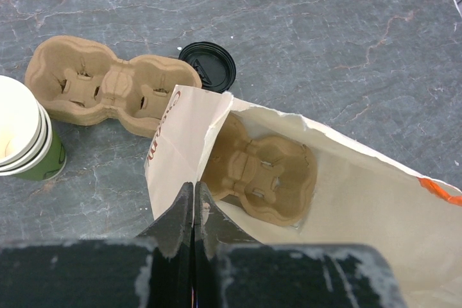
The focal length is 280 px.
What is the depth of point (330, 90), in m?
0.493
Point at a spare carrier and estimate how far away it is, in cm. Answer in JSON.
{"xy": [108, 80], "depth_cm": 34.4}
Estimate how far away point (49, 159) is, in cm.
30.9
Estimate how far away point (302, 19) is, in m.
0.526
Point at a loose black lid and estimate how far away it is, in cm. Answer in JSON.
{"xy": [209, 64], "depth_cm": 44.5}
